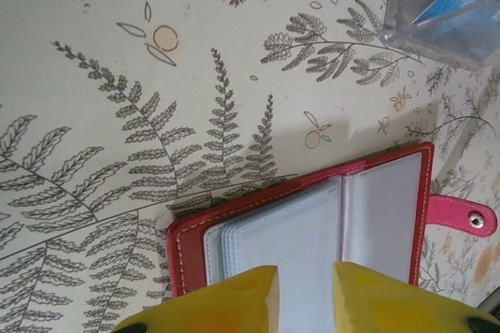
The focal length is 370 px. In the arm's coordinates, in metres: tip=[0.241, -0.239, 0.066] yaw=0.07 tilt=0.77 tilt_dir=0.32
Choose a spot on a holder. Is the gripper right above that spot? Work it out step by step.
Holder: pixel (371, 203)
Spot straight below the gripper: (217, 224)
Offset right in the picture: about 0.086 m
Offset up in the picture: about -0.019 m (measured parallel to the ground, though from here the point appears above the landing spot)
Picture right, in the arm's axes = (cos(yaw), sin(yaw)) = (cos(0.07), sin(0.07)) = (0.998, 0.070)
Picture up, in the arm's axes = (-sin(yaw), cos(yaw)) = (-0.070, 0.998)
Move = offset right * picture right + offset up * picture up = 0.086 * (0.998, 0.070) + (-0.019) * (-0.070, 0.998) = (0.087, -0.013) m
Target = tip + move = (0.241, -0.239) + (0.087, -0.013) = (0.328, -0.252) m
Length of the move = sqrt(0.087^2 + (-0.013)^2) = 0.088 m
Lined up (within 0.02 m)? 0.088 >= 0.02, so no
